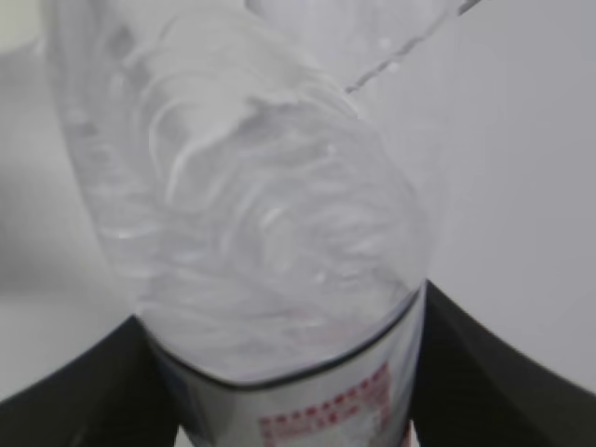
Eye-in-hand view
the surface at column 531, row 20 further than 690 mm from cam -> No
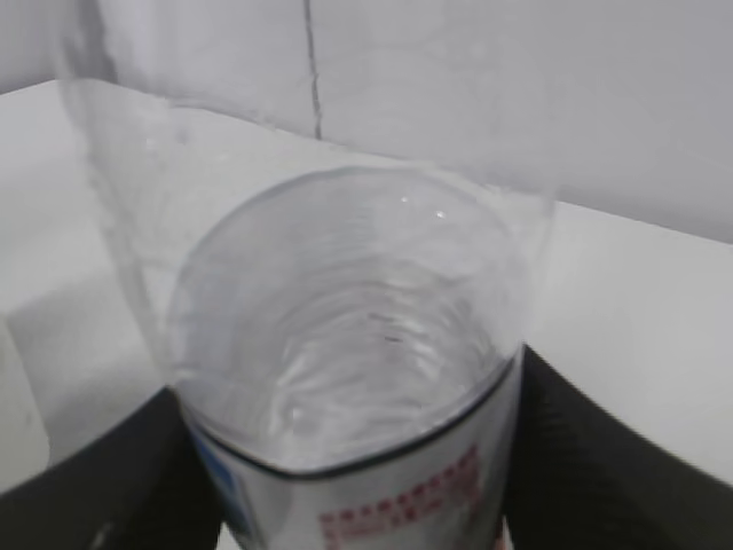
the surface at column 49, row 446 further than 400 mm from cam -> No
